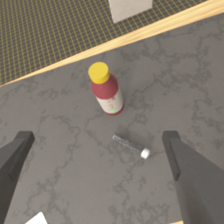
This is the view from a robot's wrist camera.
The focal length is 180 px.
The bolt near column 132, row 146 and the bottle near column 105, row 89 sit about twelve centimetres from each other.
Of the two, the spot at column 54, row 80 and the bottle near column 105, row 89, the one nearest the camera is the bottle near column 105, row 89.
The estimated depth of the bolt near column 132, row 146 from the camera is thirty-three centimetres.
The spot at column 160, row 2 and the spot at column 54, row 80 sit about one hundred sixty-four centimetres from each other.
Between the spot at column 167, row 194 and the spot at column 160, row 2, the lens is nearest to the spot at column 167, row 194.
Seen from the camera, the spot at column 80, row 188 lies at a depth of thirty-three centimetres.
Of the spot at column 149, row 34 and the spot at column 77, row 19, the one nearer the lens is the spot at column 149, row 34.
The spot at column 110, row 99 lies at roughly thirty-one centimetres from the camera.
